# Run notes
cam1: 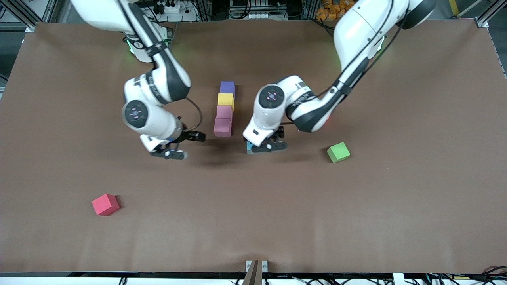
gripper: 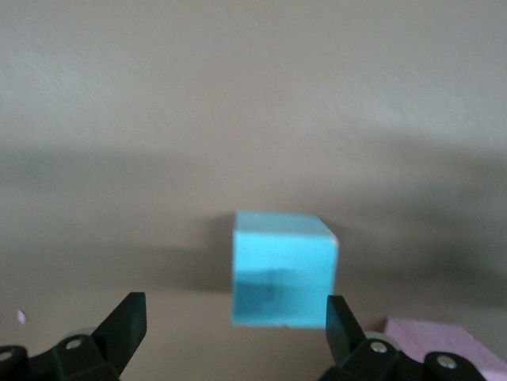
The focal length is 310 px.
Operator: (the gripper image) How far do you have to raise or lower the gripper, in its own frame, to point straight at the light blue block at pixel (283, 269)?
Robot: I'd say 1.7 centimetres up.
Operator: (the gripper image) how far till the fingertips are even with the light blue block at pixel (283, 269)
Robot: About 1.5 centimetres along the axis.
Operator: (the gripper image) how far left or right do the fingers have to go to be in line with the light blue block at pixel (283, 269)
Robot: Something like 2.6 centimetres right.
